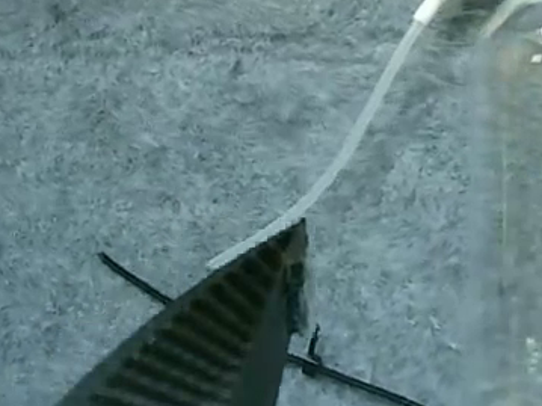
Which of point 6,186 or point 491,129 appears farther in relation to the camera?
point 6,186

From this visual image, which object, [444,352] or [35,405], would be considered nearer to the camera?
[444,352]

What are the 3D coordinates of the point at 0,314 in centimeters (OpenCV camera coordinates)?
(-8.8, 3.6, 23.7)

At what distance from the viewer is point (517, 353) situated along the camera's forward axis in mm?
172

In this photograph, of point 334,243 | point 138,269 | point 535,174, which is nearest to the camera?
point 535,174

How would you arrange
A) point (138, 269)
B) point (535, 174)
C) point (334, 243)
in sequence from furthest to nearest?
point (138, 269) → point (334, 243) → point (535, 174)

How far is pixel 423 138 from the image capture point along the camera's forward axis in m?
0.180

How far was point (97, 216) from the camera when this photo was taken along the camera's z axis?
222 mm

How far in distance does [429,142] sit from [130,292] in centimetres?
10.3

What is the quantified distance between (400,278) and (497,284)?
25 millimetres

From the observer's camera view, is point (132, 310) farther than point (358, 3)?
Yes

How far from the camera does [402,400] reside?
0.183 metres

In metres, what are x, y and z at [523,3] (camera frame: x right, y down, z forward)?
(0.055, -0.043, 0.142)

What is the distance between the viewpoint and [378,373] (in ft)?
0.613

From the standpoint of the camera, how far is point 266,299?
0.114m

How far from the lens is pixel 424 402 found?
0.182m

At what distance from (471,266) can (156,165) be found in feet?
0.325

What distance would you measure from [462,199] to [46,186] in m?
0.134

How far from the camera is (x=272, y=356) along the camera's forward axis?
0.116 meters

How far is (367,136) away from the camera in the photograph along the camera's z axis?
187mm

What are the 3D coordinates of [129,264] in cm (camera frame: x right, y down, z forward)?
(-4.3, 1.9, 21.7)

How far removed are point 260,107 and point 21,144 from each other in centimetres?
8.6

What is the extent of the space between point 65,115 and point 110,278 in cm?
5.5
